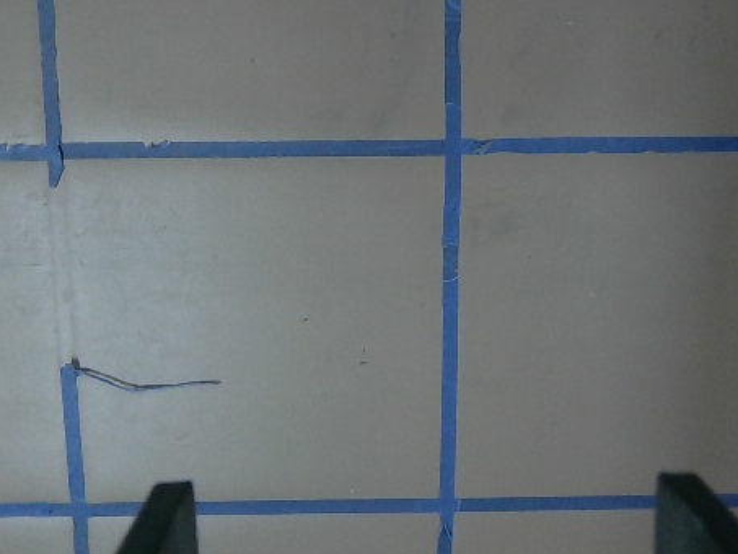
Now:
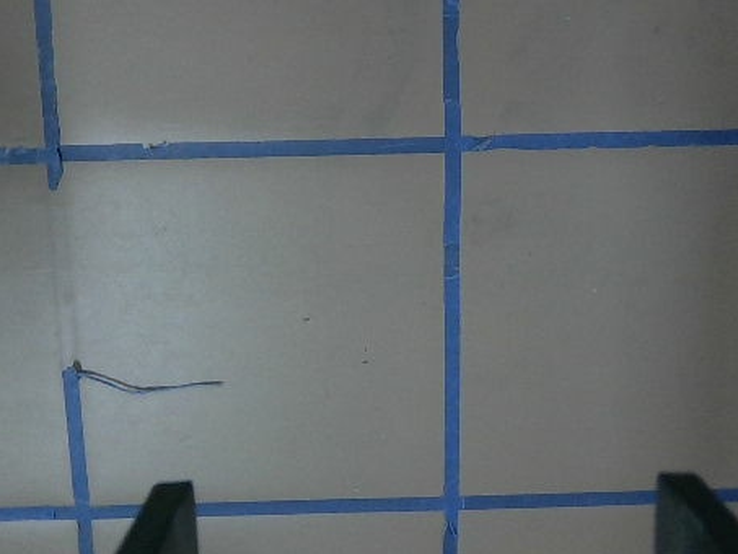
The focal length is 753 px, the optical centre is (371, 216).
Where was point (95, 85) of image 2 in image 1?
[97, 83]
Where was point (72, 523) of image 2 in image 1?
[67, 521]
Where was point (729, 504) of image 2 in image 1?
[727, 506]
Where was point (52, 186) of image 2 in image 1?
[53, 183]
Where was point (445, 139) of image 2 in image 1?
[446, 142]
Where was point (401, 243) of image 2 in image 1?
[401, 245]
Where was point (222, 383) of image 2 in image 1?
[220, 382]
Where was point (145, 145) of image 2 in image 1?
[147, 144]
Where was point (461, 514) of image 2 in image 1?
[457, 516]
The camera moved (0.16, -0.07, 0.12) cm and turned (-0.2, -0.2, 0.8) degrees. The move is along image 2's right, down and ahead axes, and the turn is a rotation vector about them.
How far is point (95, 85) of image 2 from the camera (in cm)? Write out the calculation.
Same point in image 1: (97, 83)
Lens distortion: small
Corrected for the turn = (97, 83) rotated by (0.2, 0.2, -0.8) degrees = (98, 84)
Parallax in x = 98 - 95 = 3 px, too small to triangulate
Estimated depth: about 45.7 cm
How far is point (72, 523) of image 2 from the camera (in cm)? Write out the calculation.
Same point in image 1: (67, 521)
Lens distortion: small
Corrected for the turn = (67, 521) rotated by (0.2, 0.2, -0.8) degrees = (75, 522)
Parallax in x = 75 - 72 = 3 px, too small to triangulate
Estimated depth: about 50.4 cm
